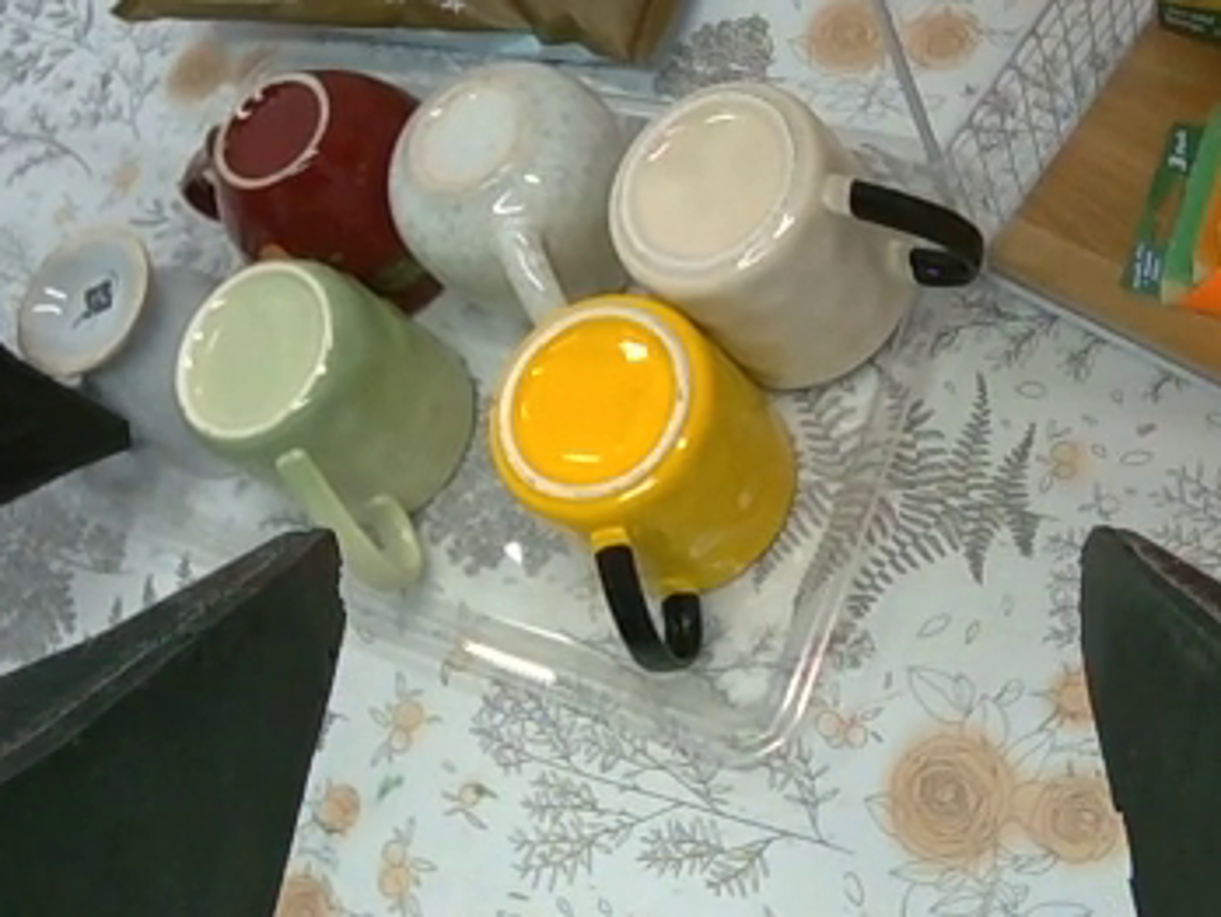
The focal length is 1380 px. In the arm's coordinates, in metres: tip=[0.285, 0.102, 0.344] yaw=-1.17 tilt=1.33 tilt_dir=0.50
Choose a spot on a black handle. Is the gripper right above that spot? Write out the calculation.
Black handle: at (946, 260)
Where the gripper would land: (1082, 860)
Offset right in the picture ≈ -0.023 m
Offset up in the picture ≈ 0.198 m
Picture right, in the arm's axes = (cos(yaw), sin(yaw)) = (cos(-1.17), sin(-1.17)) = (0.390, -0.921)
Picture up, in the arm's axes = (-sin(yaw), cos(yaw)) = (0.921, 0.390)
Move = offset right × picture right + offset up × picture up = -0.023 × (0.390, -0.921) + 0.198 × (0.921, 0.390) = (0.173, 0.098) m
Target = tip + move = (0.285, 0.102) + (0.173, 0.098) = (0.458, 0.200) m
Length of the move = √(0.173² + 0.098²) = 0.199 m
Lined up (within 0.02 m)? 0.199 ≥ 0.02, so no
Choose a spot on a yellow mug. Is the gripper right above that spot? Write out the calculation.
Yellow mug: at (634, 435)
Where the gripper would land: (1082, 860)
Offset right in the picture ≈ -0.119 m
Offset up in the picture ≈ 0.126 m
Picture right, in the arm's axes = (cos(yaw), sin(yaw)) = (cos(-1.17), sin(-1.17)) = (0.390, -0.921)
Picture up, in the arm's axes = (-sin(yaw), cos(yaw)) = (0.921, 0.390)
Move = offset right × picture right + offset up × picture up = -0.119 × (0.390, -0.921) + 0.126 × (0.921, 0.390) = (0.070, 0.159) m
Target = tip + move = (0.285, 0.102) + (0.070, 0.159) = (0.355, 0.261) m
Length of the move = √(0.070² + 0.159²) = 0.174 m
Lined up (within 0.02 m)? 0.174 ≥ 0.02, so no
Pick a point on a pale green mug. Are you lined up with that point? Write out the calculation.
Pale green mug: at (309, 383)
Where the gripper would land: (1082, 860)
Offset right in the picture ≈ -0.245 m
Offset up in the picture ≈ 0.162 m
Picture right, in the arm's axes = (cos(yaw), sin(yaw)) = (cos(-1.17), sin(-1.17)) = (0.390, -0.921)
Picture up, in the arm's axes = (-sin(yaw), cos(yaw)) = (0.921, 0.390)
Move = offset right × picture right + offset up × picture up = -0.245 × (0.390, -0.921) + 0.162 × (0.921, 0.390) = (0.054, 0.289) m
Target = tip + move = (0.285, 0.102) + (0.054, 0.289) = (0.339, 0.391) m
Length of the move = √(0.054² + 0.289²) = 0.294 m
Lined up (within 0.02 m)? 0.294 ≥ 0.02, so no
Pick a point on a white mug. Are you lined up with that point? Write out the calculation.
White mug: at (743, 222)
Where the gripper would land: (1082, 860)
Offset right in the picture ≈ -0.079 m
Offset up in the picture ≈ 0.194 m
Picture right, in the arm's axes = (cos(yaw), sin(yaw)) = (cos(-1.17), sin(-1.17)) = (0.390, -0.921)
Picture up, in the arm's axes = (-sin(yaw), cos(yaw)) = (0.921, 0.390)
Move = offset right × picture right + offset up × picture up = -0.079 × (0.390, -0.921) + 0.194 × (0.921, 0.390) = (0.148, 0.148) m
Target = tip + move = (0.285, 0.102) + (0.148, 0.148) = (0.433, 0.250) m
Length of the move = √(0.148² + 0.148²) = 0.209 m
Lined up (within 0.02 m)? 0.209 ≥ 0.02, so no
